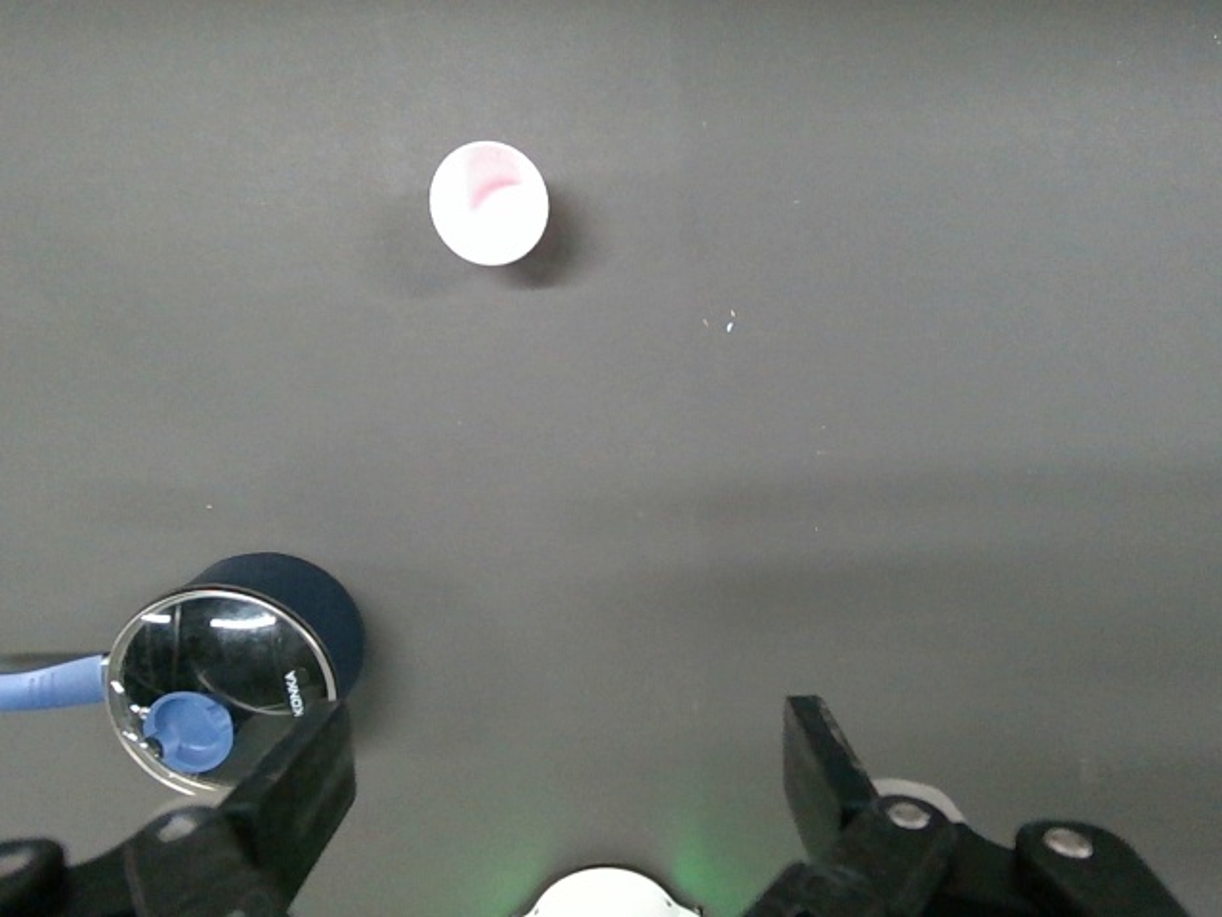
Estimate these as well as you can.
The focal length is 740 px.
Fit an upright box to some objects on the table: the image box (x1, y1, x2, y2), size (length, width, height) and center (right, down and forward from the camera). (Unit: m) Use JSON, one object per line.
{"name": "white cup", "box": [430, 141, 550, 266], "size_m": [0.078, 0.076, 0.070], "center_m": [-0.081, -0.177, 0.522]}

